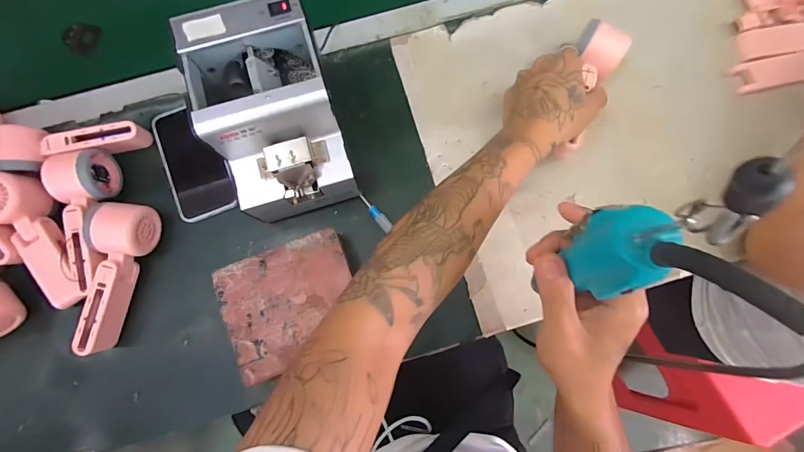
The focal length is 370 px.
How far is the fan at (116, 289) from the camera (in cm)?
41.9
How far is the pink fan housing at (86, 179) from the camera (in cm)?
44.3
